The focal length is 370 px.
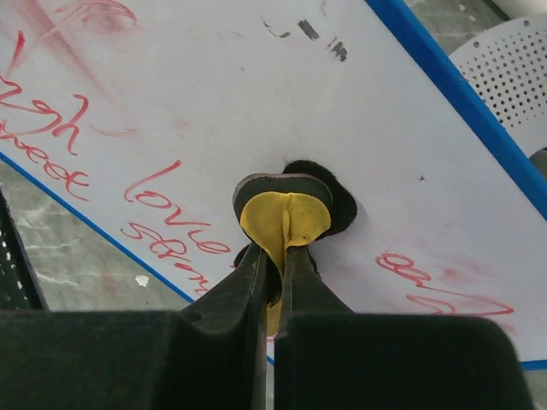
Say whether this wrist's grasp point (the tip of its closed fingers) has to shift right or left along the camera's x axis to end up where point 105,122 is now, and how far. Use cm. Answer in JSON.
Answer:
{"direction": "left", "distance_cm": 7.2}

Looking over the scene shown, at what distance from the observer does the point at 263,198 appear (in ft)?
0.394

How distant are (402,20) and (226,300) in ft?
0.287

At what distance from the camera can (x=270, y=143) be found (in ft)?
0.432

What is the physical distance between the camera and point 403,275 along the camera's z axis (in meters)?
0.150

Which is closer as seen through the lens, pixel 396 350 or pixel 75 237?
pixel 396 350

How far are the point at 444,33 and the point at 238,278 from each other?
0.251 m

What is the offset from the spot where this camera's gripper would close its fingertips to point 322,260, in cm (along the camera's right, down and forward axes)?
(1.8, 0.6, 1.0)

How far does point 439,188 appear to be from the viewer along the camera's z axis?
0.123 m

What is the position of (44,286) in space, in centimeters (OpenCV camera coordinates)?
(-16.9, 6.0, 28.1)

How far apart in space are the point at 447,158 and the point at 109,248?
0.243m

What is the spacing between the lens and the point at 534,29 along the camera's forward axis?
19.3cm

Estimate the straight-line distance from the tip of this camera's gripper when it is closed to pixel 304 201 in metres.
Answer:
0.034

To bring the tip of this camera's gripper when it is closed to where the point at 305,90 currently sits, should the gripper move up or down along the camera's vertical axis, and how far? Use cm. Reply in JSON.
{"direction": "up", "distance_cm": 5.4}

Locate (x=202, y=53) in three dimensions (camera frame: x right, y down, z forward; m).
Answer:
(-0.023, -0.050, 0.123)

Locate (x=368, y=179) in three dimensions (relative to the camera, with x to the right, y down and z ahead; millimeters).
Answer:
(33, -9, 128)

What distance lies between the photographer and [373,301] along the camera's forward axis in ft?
0.539

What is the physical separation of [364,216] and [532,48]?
0.497 ft

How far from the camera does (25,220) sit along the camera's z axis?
0.280 m

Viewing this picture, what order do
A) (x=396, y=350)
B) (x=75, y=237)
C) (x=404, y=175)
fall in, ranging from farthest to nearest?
1. (x=75, y=237)
2. (x=404, y=175)
3. (x=396, y=350)

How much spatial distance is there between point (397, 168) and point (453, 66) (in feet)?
0.117

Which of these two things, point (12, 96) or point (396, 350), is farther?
point (12, 96)

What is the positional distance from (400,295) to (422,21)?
20.6 centimetres

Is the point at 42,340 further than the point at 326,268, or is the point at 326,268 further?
the point at 326,268

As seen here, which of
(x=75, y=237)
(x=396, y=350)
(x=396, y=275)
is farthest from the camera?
(x=75, y=237)

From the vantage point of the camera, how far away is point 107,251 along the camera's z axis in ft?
0.910

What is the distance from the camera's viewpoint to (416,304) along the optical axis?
0.157 meters
